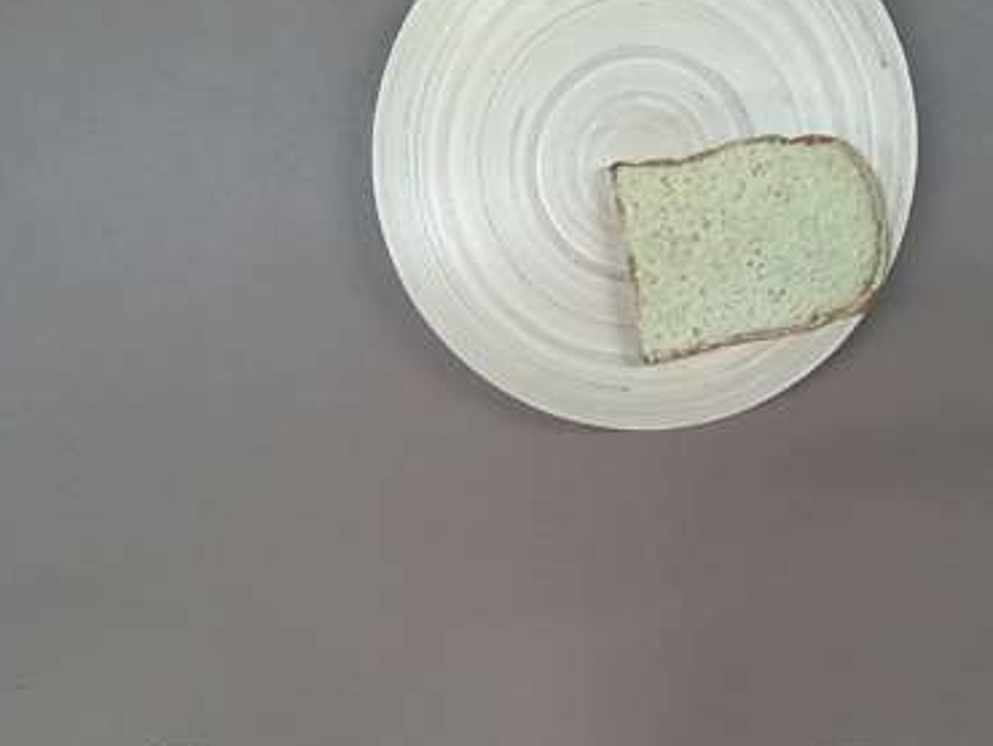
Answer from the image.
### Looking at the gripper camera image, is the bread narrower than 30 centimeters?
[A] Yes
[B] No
A

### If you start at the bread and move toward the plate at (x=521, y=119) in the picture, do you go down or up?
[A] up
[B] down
A

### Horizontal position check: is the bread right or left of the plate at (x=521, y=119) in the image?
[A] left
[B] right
B

